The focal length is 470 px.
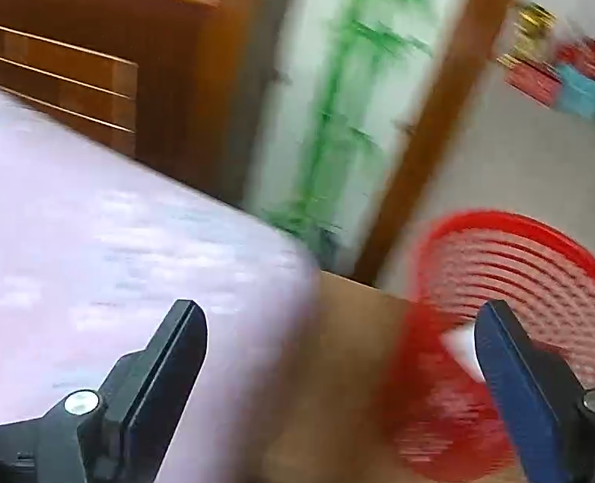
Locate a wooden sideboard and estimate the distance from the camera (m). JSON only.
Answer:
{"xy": [41, 21], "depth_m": 0.533}

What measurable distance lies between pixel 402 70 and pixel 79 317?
50.2 centimetres

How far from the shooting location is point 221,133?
22.89 inches

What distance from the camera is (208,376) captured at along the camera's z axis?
0.261 metres

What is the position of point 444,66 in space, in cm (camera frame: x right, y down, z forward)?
(14.5, -17.2, 42.3)

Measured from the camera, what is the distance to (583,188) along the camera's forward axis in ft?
7.398

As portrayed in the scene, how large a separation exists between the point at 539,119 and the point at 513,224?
115.59 inches

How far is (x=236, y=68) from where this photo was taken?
20.39 inches

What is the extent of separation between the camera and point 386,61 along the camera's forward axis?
0.585 metres

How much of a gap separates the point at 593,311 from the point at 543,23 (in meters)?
3.633

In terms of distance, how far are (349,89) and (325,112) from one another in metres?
0.055

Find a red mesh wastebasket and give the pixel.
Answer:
[447,420]

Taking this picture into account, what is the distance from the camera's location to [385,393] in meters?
0.400

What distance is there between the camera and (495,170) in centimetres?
214.4

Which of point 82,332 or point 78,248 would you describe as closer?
point 82,332

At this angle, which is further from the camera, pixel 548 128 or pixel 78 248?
pixel 548 128

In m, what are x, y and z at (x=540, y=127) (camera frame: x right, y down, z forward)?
(1.597, -0.726, 2.718)

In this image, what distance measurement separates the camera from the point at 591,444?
6.4cm

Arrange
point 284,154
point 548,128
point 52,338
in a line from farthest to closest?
point 548,128
point 284,154
point 52,338
